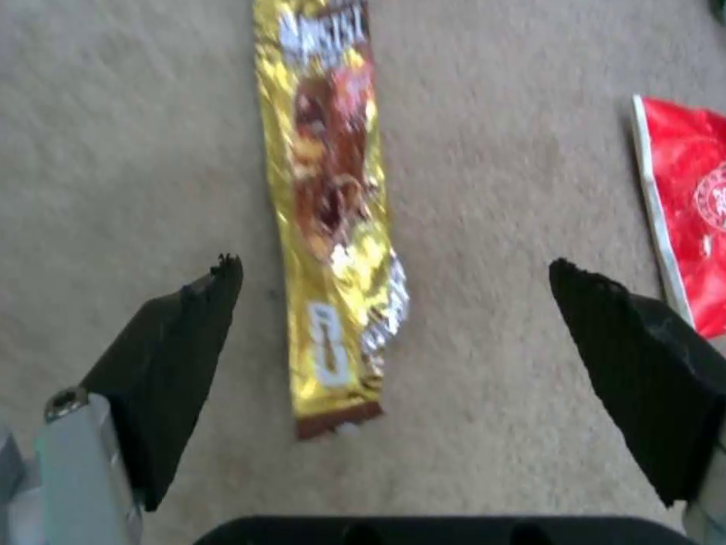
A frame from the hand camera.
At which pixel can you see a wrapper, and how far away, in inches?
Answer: (331,203), 8.1 inches
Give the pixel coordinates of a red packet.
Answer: (693,210)
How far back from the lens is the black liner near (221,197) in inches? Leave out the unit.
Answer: Black liner not found.
